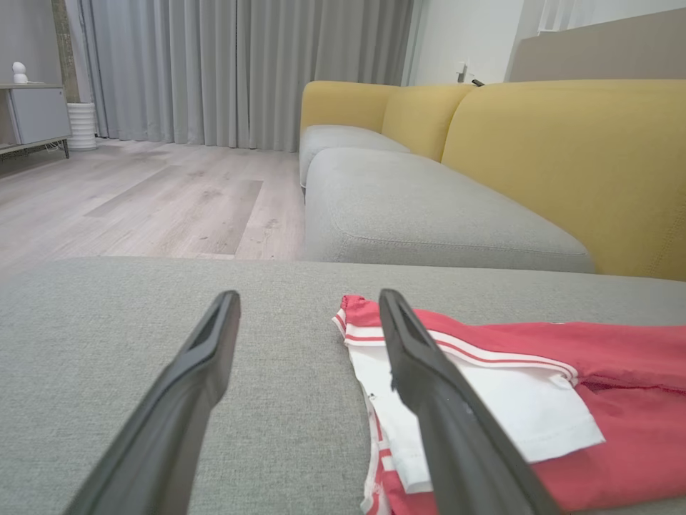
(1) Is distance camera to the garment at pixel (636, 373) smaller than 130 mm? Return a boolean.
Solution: False
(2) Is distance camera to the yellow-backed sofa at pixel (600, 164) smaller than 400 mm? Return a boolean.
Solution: False
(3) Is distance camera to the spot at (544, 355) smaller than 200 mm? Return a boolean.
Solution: False
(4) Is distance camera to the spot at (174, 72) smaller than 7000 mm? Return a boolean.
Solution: True
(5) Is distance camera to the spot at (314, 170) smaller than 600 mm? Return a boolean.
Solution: False
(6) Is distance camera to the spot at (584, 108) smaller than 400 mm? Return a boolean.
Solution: False
